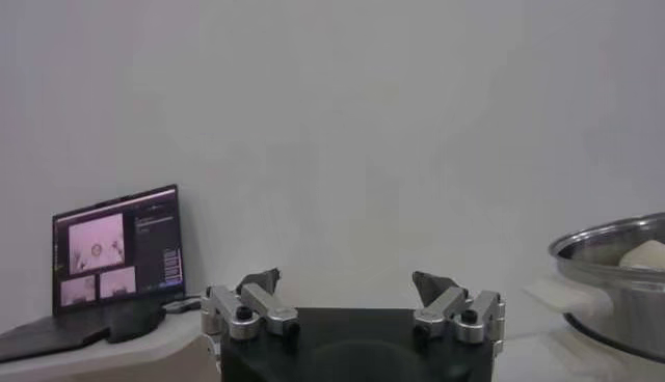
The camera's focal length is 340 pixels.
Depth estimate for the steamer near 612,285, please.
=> Along the camera's viewing axis, the steamer near 612,285 is 0.29 m out.
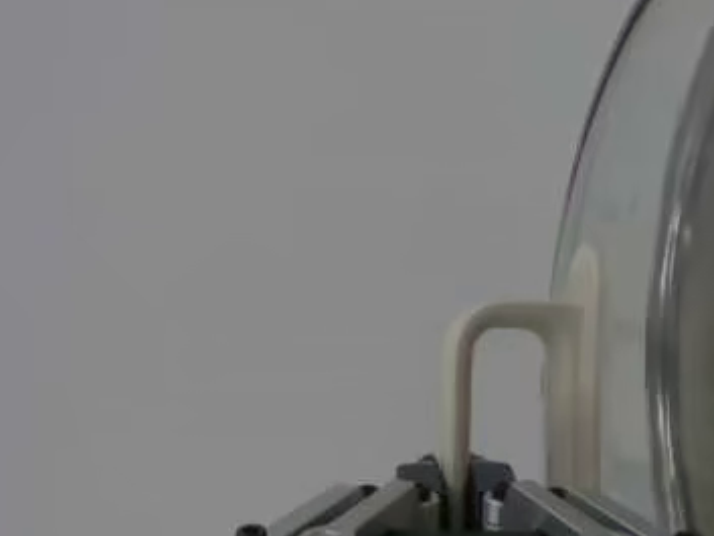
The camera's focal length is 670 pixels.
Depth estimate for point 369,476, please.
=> Along the camera's viewing axis, point 369,476 is 0.53 m out.
